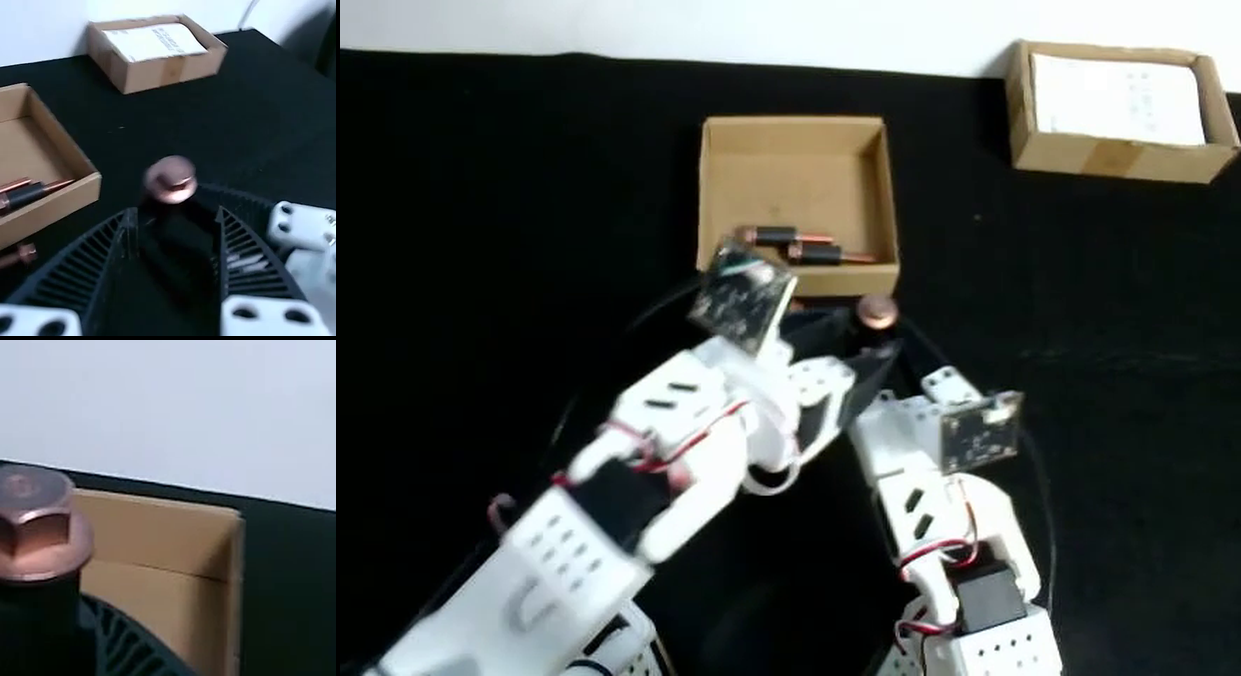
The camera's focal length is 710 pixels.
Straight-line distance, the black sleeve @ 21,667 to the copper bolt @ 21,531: 26 millimetres.
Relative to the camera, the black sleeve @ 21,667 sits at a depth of 108 millimetres.
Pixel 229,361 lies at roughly 445 millimetres from the camera.
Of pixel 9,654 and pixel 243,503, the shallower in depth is pixel 9,654.
